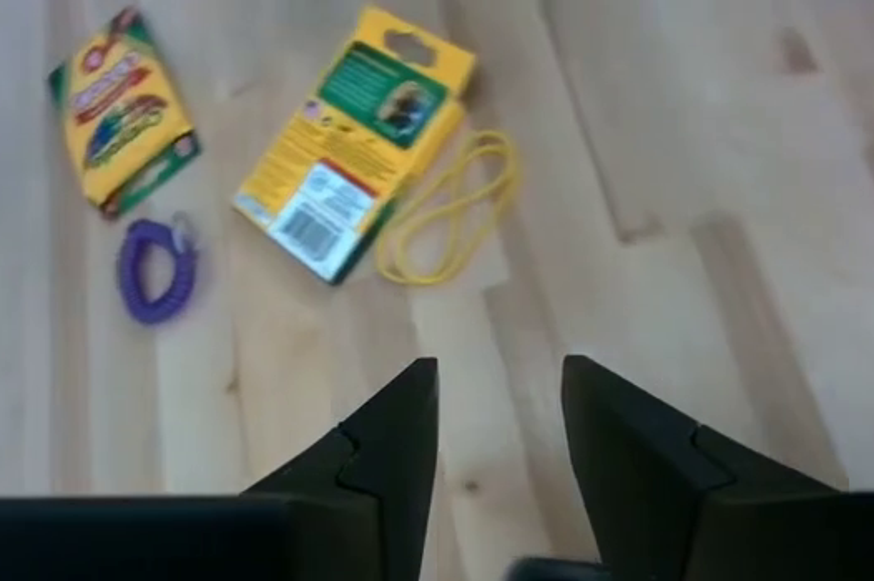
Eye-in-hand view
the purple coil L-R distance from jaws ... left: 6.5 in
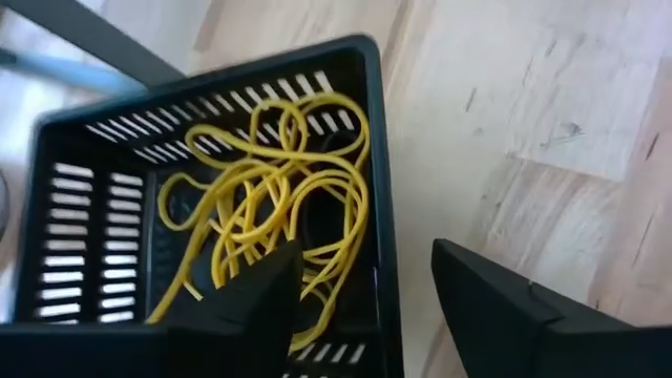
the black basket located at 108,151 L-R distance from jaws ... left: 4.6 in
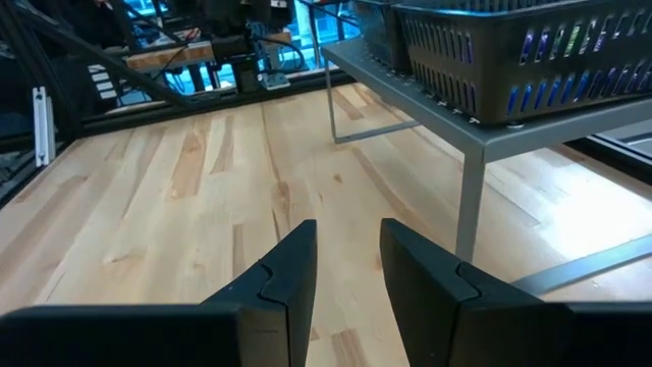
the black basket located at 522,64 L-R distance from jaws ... right: 2.9 in
